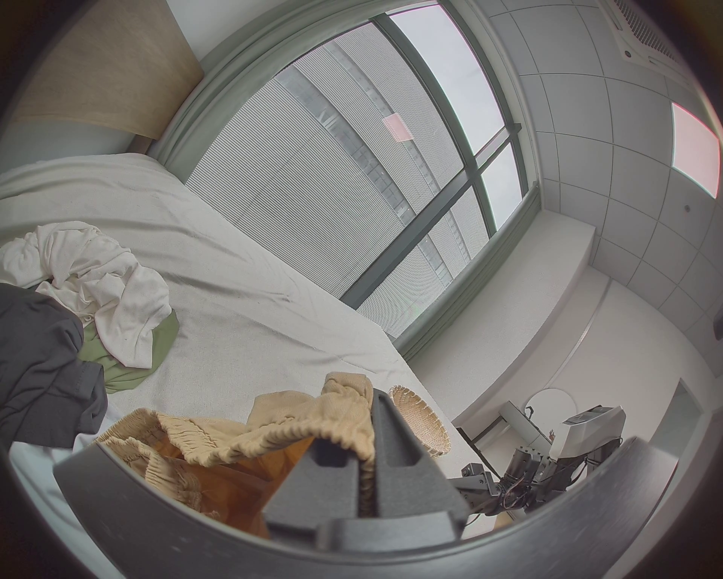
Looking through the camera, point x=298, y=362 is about 0.47 m away.
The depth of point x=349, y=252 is 1.42 m.
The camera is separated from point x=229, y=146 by 0.77 m.
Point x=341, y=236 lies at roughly 1.33 m from the camera.
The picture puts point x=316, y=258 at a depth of 1.32 m.
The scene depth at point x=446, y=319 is 1.92 m.
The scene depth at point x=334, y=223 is 1.26 m.
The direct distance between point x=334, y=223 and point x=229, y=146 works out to 0.78 m.
